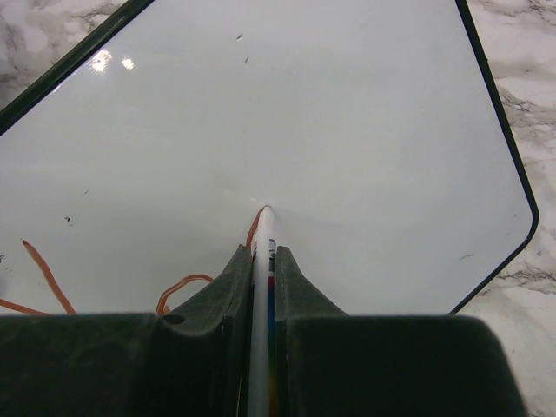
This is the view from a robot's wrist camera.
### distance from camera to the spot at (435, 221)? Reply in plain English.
About 235 millimetres from the camera.

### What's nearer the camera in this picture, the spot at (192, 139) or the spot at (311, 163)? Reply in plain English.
That's the spot at (192, 139).

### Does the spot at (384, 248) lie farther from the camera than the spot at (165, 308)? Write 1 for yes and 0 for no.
1

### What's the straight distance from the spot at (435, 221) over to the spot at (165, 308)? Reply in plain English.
Somewhere around 184 millimetres.

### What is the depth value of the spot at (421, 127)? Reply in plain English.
Approximately 207 millimetres.

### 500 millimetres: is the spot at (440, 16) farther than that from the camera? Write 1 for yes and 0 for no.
0

